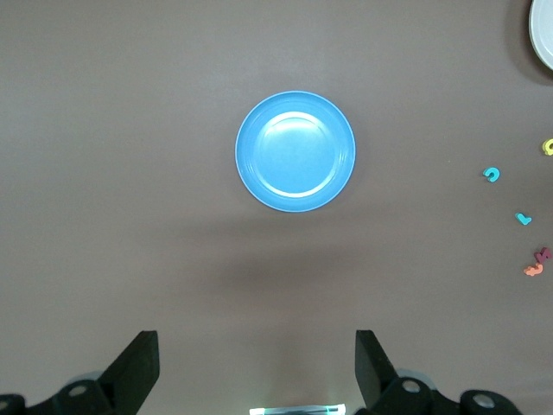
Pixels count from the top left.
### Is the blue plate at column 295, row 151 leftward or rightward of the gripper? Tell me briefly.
The blue plate at column 295, row 151? right.

